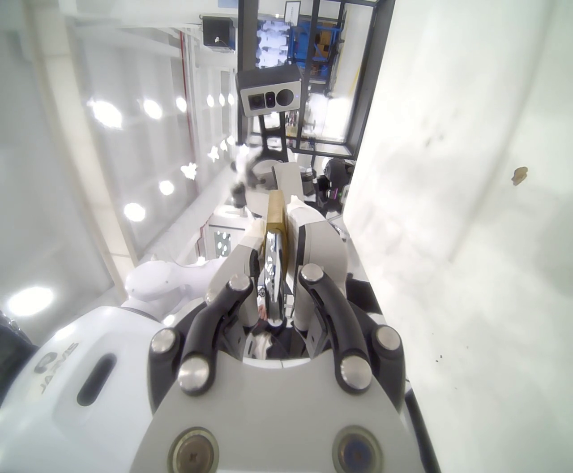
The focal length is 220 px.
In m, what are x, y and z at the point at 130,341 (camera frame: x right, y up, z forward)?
(-0.233, -0.179, 0.327)

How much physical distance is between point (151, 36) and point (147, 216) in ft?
10.565

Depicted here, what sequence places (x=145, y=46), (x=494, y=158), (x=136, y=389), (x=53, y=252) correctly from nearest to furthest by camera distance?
(x=494, y=158)
(x=136, y=389)
(x=53, y=252)
(x=145, y=46)

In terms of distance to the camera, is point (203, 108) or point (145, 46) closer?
point (145, 46)

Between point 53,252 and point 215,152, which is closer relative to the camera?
point 53,252

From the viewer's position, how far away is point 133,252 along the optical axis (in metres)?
3.618

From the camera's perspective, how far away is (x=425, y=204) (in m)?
0.259

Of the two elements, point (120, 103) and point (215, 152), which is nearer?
point (120, 103)

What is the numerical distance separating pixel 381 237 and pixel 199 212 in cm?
544.3

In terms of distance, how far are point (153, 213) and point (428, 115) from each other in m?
4.863

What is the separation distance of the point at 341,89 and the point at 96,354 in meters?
4.952

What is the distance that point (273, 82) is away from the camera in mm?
201

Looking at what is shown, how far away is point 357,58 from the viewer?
371.6cm

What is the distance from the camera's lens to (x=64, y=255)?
2901 millimetres

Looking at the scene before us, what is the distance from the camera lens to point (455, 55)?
0.218 m

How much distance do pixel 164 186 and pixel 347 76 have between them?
4238 mm

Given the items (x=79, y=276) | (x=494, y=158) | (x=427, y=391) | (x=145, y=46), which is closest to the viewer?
(x=494, y=158)

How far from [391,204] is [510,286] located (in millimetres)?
220

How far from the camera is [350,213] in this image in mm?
572

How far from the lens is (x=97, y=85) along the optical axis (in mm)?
2843

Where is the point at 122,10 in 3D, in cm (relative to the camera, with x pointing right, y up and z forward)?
(-228.8, 317.9, 284.0)

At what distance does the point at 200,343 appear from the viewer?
0.208 ft

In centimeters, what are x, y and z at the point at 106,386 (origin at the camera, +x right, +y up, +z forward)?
(-23.4, -21.5, 27.3)
